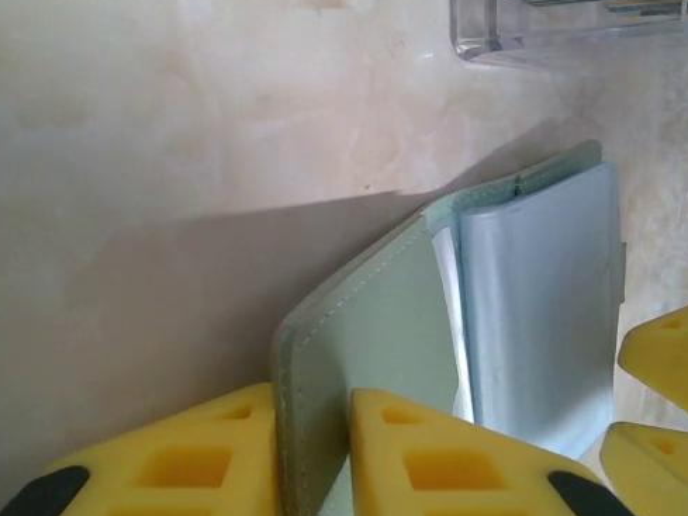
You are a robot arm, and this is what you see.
From the wrist cam's point of view, where is the card holder located at (x=374, y=326) relative to the gripper's aim, horizontally and vertically?
Answer:
right by 10 millimeters and up by 9 millimeters
How far ahead of the fingertips is the card holder located at (x=374, y=326), measured along the gripper's pointing direction?
Answer:
12 millimeters
Which way should the end effector shift to line up with the wallet, left or right?
Answer:
right
From the fingertips, how far forward (along the gripper axis) is the wallet?
Answer:
48 millimeters
